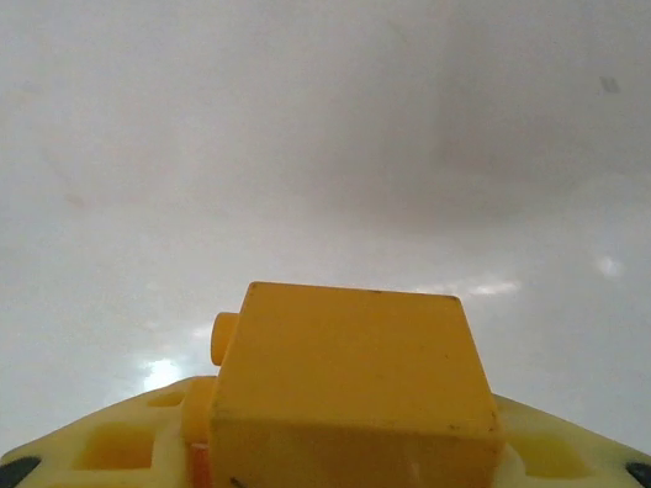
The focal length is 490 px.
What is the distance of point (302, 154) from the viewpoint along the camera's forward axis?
13.5 cm

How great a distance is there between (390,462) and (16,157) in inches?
5.94

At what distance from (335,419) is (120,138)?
0.383 feet

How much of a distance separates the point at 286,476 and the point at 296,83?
0.10 meters

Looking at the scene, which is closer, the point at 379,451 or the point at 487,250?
the point at 379,451

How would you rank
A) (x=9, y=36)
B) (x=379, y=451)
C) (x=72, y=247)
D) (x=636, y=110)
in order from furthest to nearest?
(x=72, y=247) → (x=9, y=36) → (x=636, y=110) → (x=379, y=451)

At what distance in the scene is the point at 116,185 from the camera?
0.15 m

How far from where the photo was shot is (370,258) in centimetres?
14.2

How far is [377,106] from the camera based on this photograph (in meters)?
0.13

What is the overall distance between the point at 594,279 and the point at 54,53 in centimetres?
16.6

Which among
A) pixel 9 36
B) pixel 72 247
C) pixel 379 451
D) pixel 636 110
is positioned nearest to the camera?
pixel 379 451

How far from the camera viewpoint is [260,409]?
0.06m

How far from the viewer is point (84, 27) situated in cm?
13.4

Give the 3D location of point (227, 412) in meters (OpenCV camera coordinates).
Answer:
(-0.013, 0.022, 0.063)

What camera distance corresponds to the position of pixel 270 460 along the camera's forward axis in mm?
64

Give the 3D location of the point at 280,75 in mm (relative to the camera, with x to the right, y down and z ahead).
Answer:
(-12, -45, 129)

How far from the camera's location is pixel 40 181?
15.5 cm

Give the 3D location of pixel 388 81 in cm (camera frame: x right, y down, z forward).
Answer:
(1.6, -4.2, 12.4)

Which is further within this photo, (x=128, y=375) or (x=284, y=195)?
(x=128, y=375)

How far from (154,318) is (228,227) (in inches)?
1.77

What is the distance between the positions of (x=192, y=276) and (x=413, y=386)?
0.343ft

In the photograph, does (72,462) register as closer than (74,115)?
Yes

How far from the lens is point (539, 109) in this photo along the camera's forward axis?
0.12 meters
